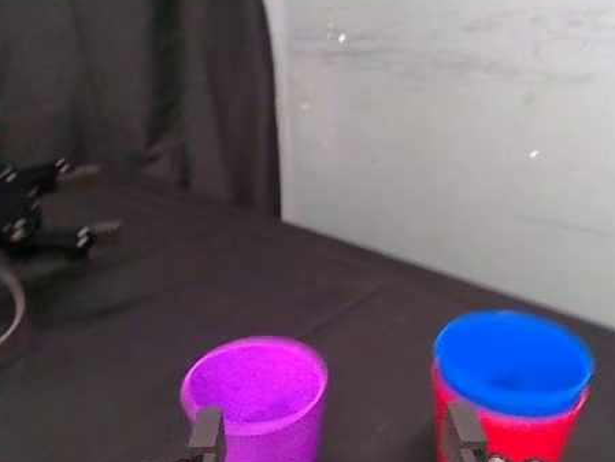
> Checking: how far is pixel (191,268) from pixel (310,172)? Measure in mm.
494 mm
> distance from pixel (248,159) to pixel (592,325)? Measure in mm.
677 mm
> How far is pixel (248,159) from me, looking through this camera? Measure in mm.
972 mm
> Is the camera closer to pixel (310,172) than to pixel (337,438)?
No
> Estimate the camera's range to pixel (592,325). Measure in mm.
412 mm
